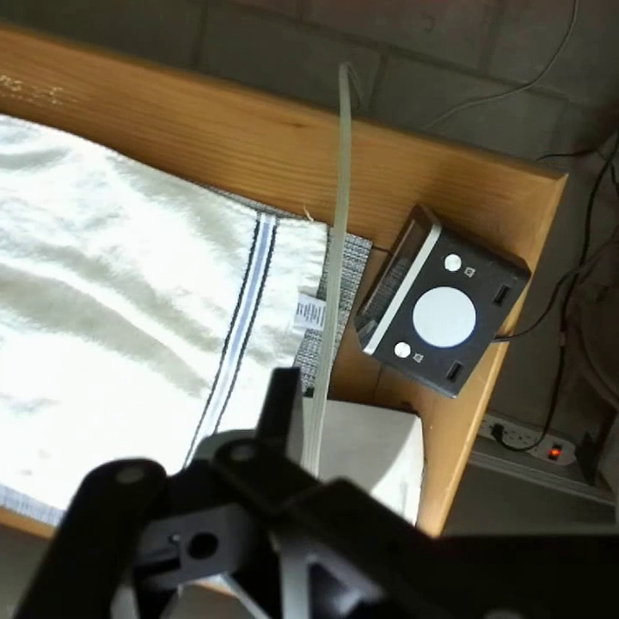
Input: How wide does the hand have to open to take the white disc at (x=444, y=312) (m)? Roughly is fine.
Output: 0.04 m
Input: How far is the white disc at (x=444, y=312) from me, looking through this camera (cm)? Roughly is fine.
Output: 40 cm
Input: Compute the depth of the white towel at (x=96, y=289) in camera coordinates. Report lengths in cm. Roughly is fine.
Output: 49 cm
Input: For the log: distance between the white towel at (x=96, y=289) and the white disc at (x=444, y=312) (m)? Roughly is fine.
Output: 0.27 m
